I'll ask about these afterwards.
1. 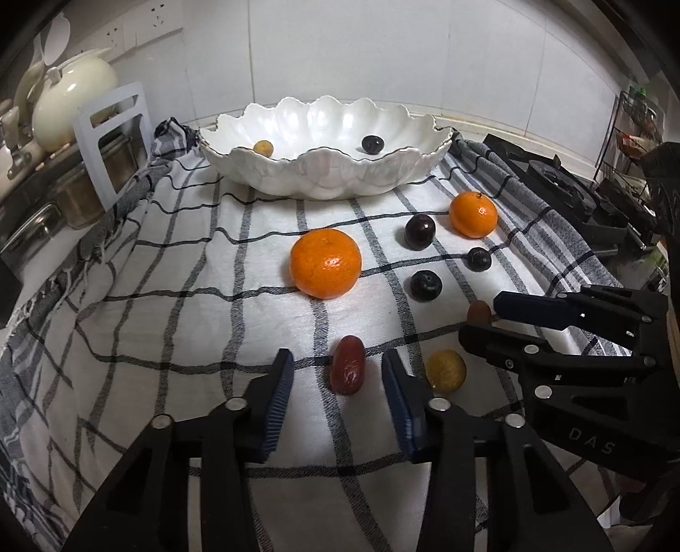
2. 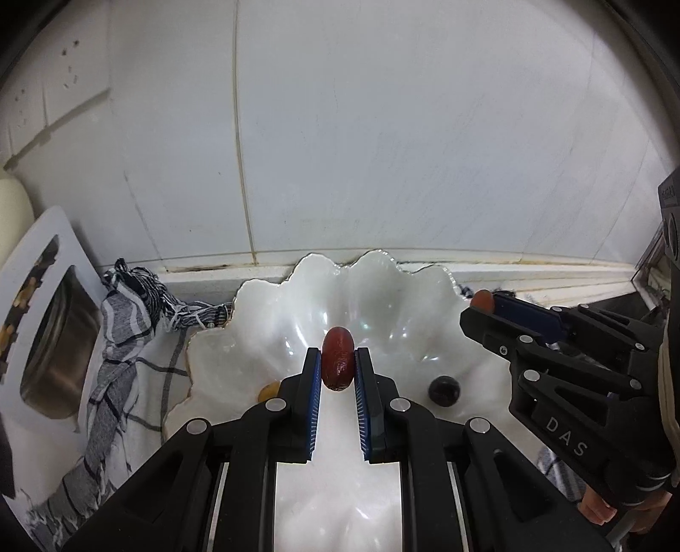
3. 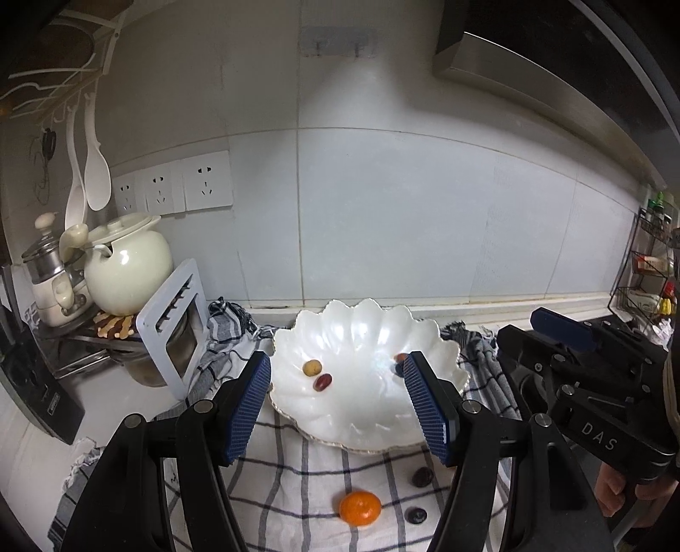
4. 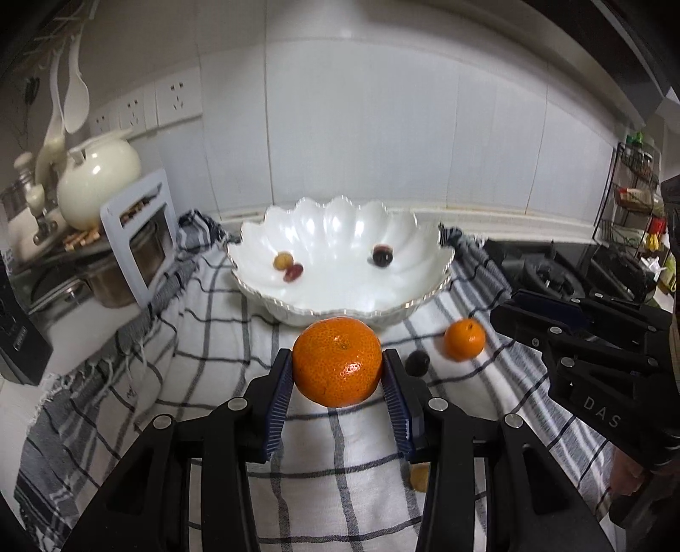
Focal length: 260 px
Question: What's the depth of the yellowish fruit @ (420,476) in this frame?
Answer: 151mm

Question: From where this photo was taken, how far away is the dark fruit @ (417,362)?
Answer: 233mm

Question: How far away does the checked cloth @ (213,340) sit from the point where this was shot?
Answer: 275mm

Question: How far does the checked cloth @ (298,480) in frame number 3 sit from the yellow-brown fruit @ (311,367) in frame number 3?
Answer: 172mm

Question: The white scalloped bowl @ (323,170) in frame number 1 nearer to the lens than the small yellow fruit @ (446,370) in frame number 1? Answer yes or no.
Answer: no

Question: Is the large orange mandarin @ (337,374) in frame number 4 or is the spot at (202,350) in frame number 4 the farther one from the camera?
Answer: the spot at (202,350) in frame number 4

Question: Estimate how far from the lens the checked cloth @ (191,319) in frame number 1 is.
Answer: 152mm

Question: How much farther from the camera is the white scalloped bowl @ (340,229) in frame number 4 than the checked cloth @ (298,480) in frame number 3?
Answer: 181mm

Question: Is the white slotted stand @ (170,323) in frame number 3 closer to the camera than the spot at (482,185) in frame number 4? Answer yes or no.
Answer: yes

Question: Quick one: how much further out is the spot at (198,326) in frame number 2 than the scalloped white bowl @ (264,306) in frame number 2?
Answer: 37mm

